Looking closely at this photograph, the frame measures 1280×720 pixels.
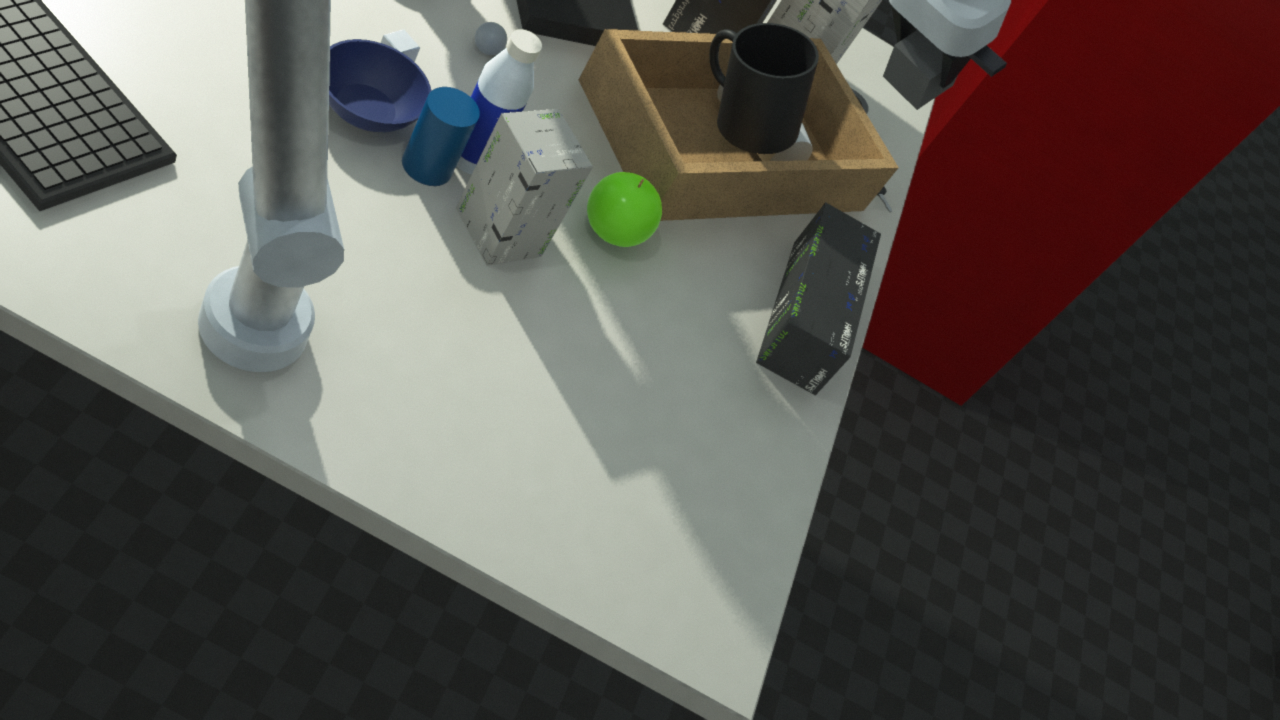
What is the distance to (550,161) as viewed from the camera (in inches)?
47.79

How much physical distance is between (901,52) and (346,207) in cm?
51.7

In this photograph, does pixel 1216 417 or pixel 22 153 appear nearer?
pixel 22 153

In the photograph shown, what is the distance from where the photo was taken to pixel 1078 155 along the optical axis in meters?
2.439

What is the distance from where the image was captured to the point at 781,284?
1.446m

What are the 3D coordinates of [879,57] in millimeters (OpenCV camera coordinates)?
(311, -393, 1791)

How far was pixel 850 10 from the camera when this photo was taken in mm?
1585

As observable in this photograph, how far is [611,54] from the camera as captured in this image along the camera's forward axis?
1.448 m

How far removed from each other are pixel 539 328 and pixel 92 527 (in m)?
1.024

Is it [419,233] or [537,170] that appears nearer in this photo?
[537,170]

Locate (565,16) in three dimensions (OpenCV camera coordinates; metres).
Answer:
(-0.082, -0.380, 1.523)

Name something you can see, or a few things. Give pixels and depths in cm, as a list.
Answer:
- box (820, 300): 135.5 cm
- bottle (501, 91): 127.3 cm

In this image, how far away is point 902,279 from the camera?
2743 mm

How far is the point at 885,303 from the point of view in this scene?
9.176 ft

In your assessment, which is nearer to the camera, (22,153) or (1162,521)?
(22,153)

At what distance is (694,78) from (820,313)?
1.217 feet

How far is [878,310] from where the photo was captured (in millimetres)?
2815

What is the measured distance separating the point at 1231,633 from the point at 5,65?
2.582 meters
